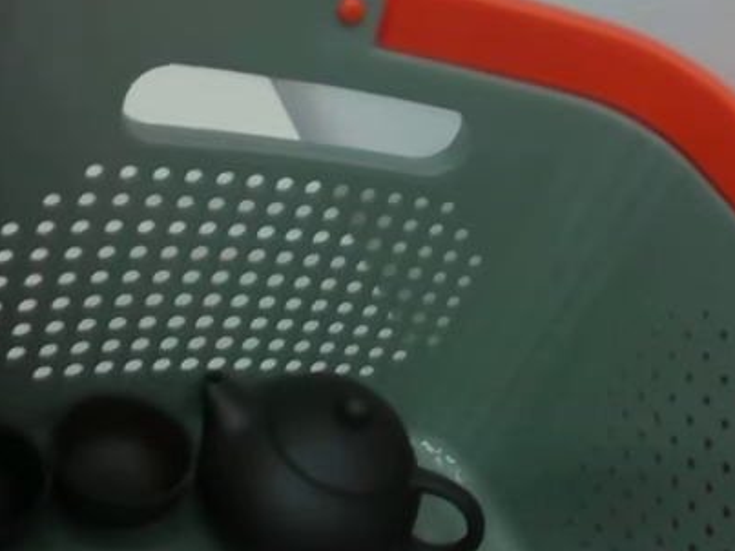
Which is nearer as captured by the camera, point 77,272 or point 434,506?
point 77,272

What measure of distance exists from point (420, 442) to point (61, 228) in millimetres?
187

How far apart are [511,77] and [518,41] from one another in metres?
0.01

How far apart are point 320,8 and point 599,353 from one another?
168 millimetres

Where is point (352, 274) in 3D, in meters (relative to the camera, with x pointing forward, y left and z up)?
(0.401, 0.005, 0.000)

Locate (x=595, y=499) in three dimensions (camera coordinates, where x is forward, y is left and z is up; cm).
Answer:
(40.3, -8.4, -8.3)

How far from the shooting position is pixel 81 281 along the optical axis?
0.36 m

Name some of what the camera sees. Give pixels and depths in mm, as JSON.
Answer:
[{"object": "dark teapot", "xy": [314, 482], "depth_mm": 367}]

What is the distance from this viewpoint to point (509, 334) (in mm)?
428

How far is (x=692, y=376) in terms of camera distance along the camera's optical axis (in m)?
0.36

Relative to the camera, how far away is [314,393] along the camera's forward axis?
394 millimetres

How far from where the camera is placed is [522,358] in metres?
0.43

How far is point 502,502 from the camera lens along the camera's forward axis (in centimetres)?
44.7

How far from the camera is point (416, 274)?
1.343 feet

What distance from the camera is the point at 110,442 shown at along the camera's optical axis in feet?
1.26

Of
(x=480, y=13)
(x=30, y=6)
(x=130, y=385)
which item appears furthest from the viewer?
(x=130, y=385)

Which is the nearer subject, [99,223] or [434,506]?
[99,223]

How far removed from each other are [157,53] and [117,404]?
0.14 m
